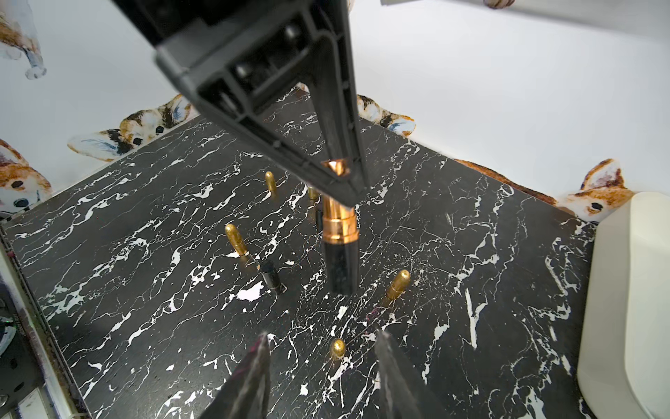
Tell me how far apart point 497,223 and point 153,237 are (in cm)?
63.7

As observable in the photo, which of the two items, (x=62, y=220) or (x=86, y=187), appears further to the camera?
(x=86, y=187)

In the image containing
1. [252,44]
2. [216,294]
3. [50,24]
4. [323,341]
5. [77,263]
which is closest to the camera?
[252,44]

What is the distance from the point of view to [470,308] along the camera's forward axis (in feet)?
1.168

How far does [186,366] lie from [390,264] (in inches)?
12.86

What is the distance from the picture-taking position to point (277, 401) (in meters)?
0.294

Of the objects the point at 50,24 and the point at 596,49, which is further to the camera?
the point at 50,24

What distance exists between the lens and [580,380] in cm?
29.5

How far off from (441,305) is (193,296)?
385mm

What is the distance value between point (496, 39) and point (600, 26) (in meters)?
0.123

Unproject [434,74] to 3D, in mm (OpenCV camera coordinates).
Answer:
(232, -271, 497)

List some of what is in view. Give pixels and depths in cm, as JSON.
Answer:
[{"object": "lipstick", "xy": [339, 250], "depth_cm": 11.7}, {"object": "short black cap", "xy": [271, 278], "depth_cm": 31.6}]

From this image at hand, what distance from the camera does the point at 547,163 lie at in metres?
0.456

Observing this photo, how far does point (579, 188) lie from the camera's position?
0.447 metres

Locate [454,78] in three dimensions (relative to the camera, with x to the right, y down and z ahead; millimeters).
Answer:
(264, -253, 478)

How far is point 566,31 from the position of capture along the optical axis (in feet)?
1.153

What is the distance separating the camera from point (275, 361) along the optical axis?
31.8 centimetres

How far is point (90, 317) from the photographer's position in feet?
1.150
